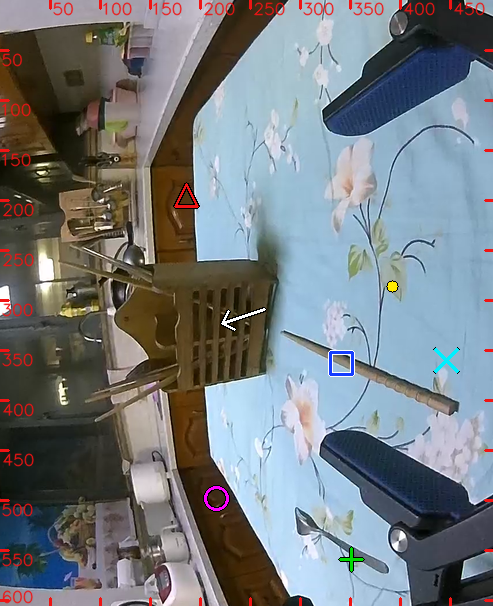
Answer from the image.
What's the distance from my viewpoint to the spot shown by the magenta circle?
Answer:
140.2 cm
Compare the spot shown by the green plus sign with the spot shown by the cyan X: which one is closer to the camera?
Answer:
the spot shown by the cyan X
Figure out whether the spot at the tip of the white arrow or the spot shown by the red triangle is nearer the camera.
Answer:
the spot at the tip of the white arrow
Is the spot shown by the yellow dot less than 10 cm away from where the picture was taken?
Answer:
no
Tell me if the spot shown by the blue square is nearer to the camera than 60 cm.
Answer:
yes
